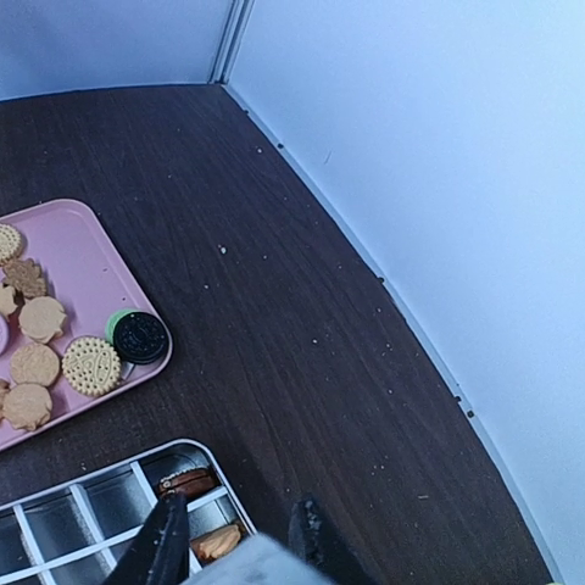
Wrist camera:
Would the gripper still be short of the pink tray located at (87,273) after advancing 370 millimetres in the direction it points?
no

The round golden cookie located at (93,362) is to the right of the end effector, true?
no

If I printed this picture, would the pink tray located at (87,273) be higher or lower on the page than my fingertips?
higher

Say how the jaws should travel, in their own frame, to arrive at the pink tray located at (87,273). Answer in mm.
left: 142 millimetres, down: 51 millimetres, forward: 292 millimetres

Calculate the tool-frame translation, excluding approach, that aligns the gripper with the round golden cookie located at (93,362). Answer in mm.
left: 114 millimetres, down: 92 millimetres

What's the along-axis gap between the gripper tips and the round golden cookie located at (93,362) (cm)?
20.2 centimetres

